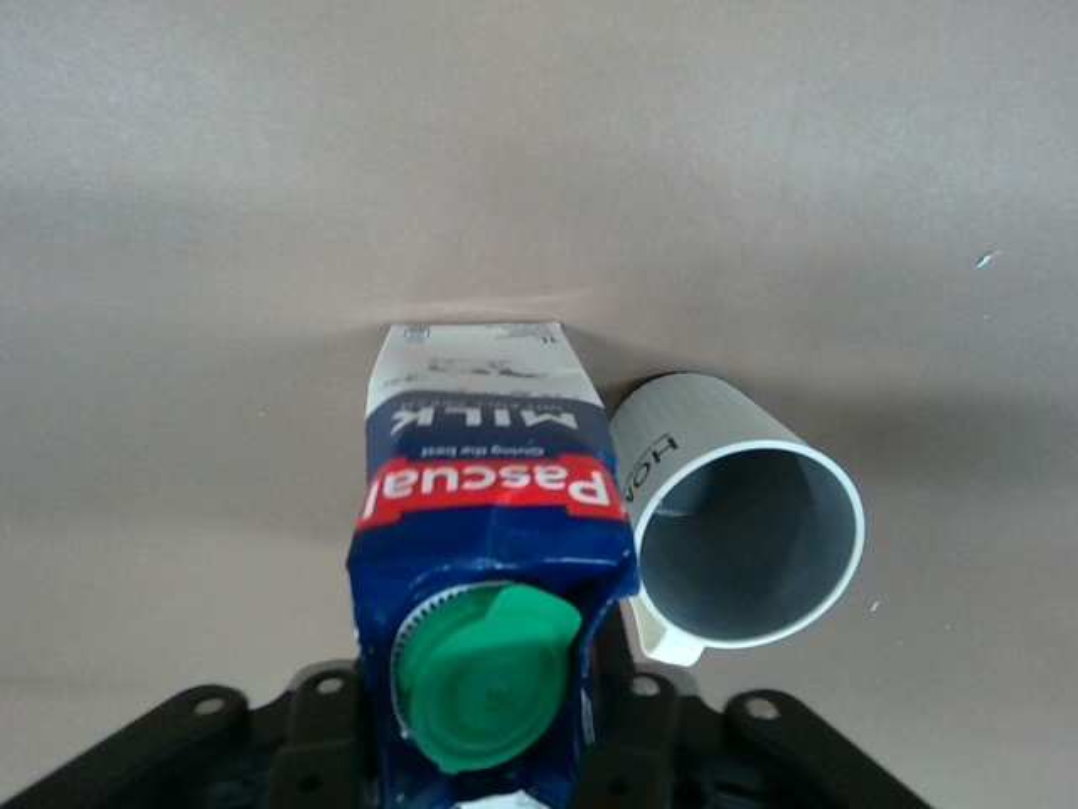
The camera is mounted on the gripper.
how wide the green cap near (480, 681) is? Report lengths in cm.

2.9

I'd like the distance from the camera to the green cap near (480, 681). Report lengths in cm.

10.9

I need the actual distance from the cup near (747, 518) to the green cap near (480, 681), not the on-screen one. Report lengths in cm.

20.4

